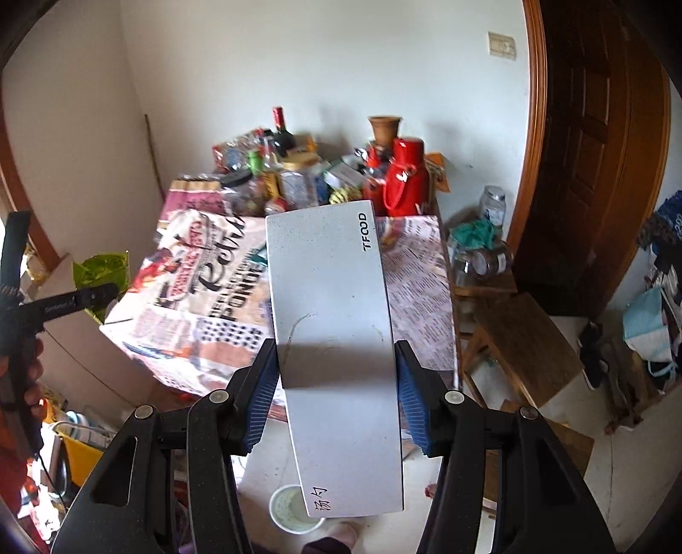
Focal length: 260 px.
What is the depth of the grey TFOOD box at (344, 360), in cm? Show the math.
Physical span ≈ 4.8 cm
Endpoints: (280, 370), (393, 354)
Span in pixels = √((393 − 280)² + (370 − 354)²) = 114 px
Depth = focal length × physical span / span in pixels = 260 × 4.8 / 114 = 10.9 cm
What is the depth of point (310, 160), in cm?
60.4
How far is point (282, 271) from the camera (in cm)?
11.0
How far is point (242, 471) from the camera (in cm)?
83.5
